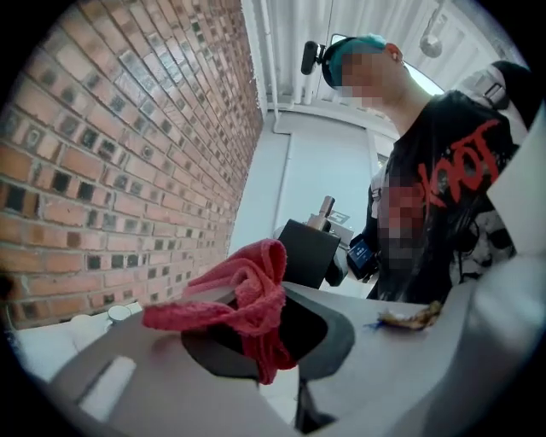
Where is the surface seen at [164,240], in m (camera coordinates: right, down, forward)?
(-0.461, 0.093, 0.435)

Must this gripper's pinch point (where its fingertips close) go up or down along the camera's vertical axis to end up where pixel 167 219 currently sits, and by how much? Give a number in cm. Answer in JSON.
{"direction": "up", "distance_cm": 4.6}

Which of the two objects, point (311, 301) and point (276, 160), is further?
point (276, 160)

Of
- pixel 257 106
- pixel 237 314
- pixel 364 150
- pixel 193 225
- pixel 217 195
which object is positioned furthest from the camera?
pixel 364 150

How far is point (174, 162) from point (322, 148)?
133.7cm

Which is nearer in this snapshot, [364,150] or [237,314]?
[237,314]

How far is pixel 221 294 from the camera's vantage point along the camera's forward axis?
0.074 meters

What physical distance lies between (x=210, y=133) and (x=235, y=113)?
0.333m

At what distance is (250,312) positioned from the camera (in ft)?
0.216

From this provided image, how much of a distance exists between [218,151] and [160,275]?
0.719 meters

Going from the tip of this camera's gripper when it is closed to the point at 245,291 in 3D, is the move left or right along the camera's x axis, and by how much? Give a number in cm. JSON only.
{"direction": "left", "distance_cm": 2.9}

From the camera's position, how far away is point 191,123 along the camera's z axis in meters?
0.425

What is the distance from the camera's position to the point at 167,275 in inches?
18.13

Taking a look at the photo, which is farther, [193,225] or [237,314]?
[193,225]

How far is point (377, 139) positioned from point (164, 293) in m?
2.455

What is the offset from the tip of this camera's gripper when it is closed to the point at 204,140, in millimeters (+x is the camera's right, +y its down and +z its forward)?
(-364, -442, 432)

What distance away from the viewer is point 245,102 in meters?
0.793

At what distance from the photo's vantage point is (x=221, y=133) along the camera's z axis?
65.7 cm

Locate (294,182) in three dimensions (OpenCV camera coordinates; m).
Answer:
(0.184, -0.341, 1.199)

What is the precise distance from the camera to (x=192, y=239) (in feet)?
2.043

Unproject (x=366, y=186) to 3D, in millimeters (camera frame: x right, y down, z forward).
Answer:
(930, -322, 1145)

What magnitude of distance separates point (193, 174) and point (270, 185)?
0.764m

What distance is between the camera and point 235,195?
1081 mm

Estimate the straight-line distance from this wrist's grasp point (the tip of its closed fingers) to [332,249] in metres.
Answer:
0.055

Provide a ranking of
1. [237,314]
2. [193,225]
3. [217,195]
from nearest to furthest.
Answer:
[237,314], [193,225], [217,195]

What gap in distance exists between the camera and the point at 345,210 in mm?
1122

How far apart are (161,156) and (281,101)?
153.6 cm
